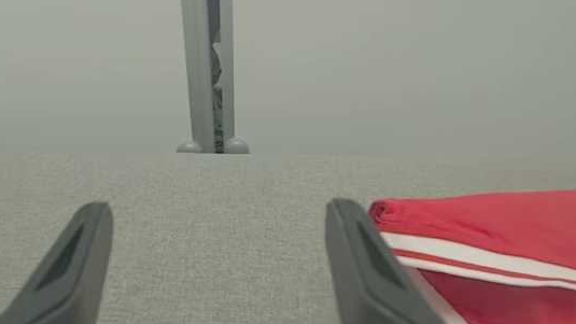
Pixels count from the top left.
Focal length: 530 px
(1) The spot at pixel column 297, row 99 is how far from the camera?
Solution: roughly 796 mm
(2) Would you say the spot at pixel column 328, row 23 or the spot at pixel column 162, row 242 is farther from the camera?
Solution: the spot at pixel column 328, row 23
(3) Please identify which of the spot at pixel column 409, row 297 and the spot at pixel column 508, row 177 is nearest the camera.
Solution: the spot at pixel column 409, row 297
